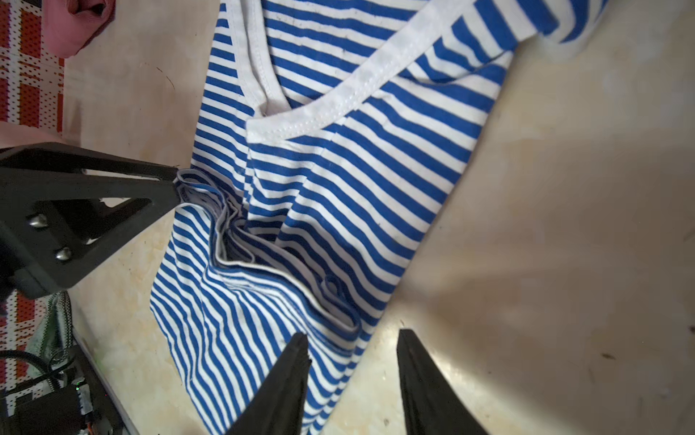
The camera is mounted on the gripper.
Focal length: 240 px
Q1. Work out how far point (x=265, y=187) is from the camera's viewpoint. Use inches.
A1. About 5.7 in.

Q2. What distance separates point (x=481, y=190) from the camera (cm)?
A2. Roughly 10.4 cm from the viewpoint.

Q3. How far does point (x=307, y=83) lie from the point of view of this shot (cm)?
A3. Close to 13.9 cm.

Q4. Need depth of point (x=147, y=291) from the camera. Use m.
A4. Approximately 0.265 m.

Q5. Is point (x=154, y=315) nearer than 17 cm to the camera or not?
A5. nope

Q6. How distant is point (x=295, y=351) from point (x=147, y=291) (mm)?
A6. I'd say 269 mm.

